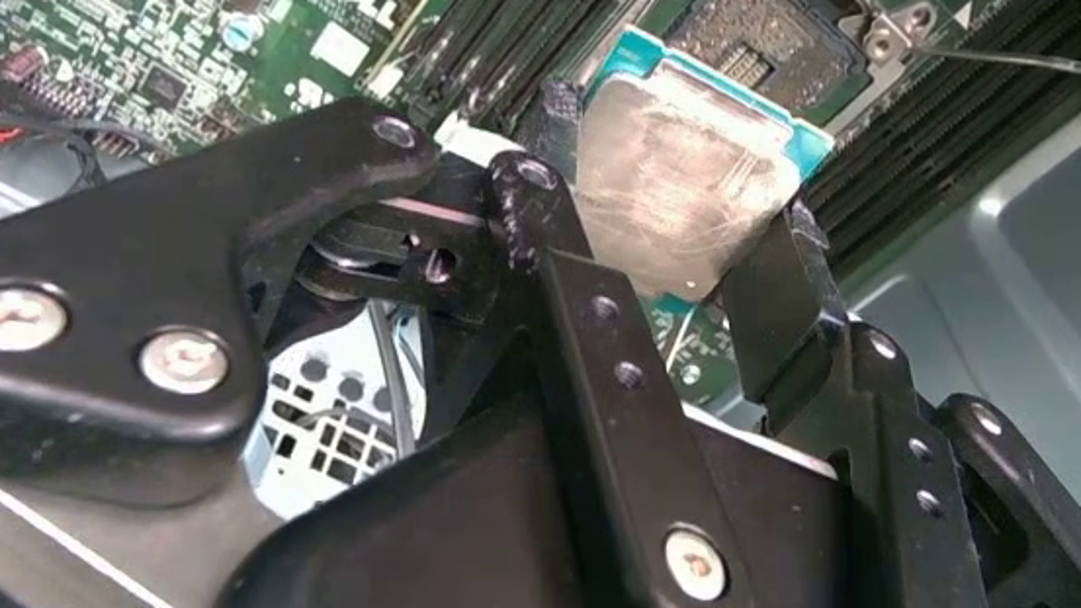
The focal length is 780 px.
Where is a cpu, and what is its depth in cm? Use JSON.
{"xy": [681, 176], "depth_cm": 14.3}
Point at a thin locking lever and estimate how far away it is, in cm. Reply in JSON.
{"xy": [1029, 61], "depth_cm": 20.9}
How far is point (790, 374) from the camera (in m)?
0.126
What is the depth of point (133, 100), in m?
0.236
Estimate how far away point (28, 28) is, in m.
0.222
